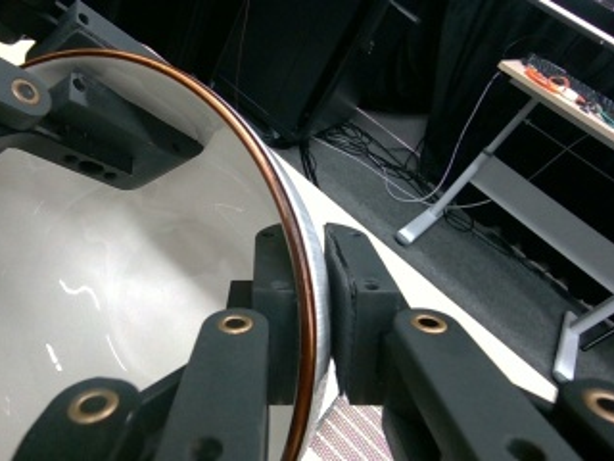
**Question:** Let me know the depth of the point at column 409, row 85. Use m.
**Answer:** 2.129 meters or so.

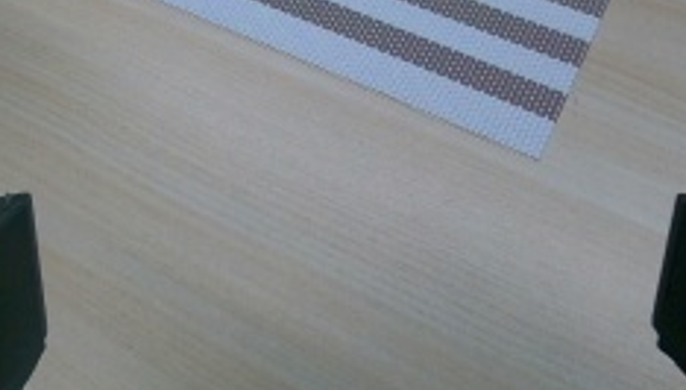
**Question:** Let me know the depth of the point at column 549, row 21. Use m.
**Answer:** 0.208 meters or so.

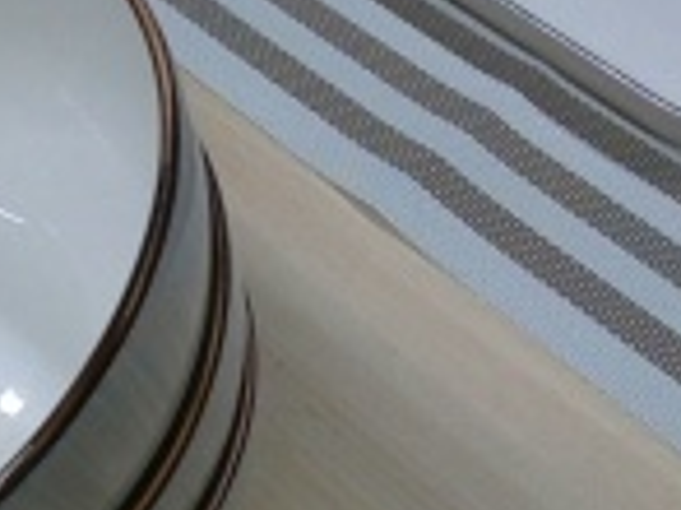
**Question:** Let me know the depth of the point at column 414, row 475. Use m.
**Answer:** 0.232 meters or so.

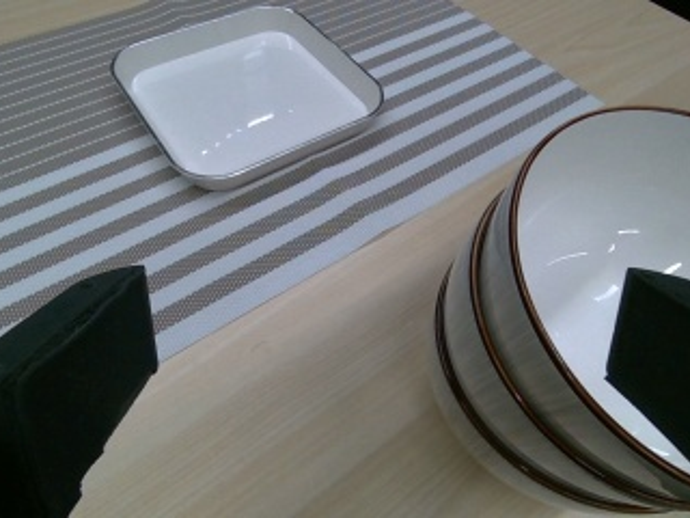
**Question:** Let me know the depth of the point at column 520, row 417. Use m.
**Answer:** 0.132 meters or so.

